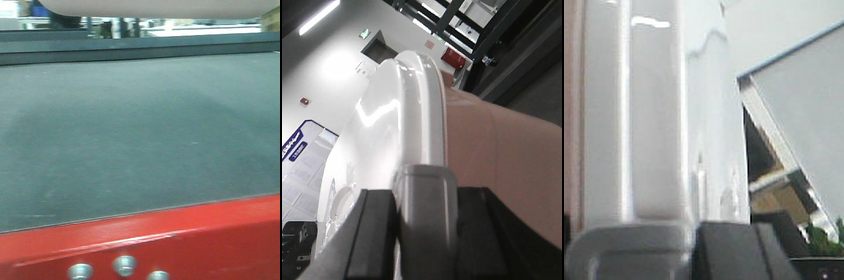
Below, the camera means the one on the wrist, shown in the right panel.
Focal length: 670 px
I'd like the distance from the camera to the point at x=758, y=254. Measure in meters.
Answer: Approx. 0.100 m.
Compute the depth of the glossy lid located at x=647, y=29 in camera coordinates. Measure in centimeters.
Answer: Approx. 11.2 cm.
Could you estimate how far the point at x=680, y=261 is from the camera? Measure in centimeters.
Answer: Approx. 9.8 cm.
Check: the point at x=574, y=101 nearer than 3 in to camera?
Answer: Nope.
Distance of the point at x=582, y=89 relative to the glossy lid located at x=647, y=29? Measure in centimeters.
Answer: Approx. 1.6 cm.
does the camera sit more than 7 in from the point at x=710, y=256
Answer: Nope.
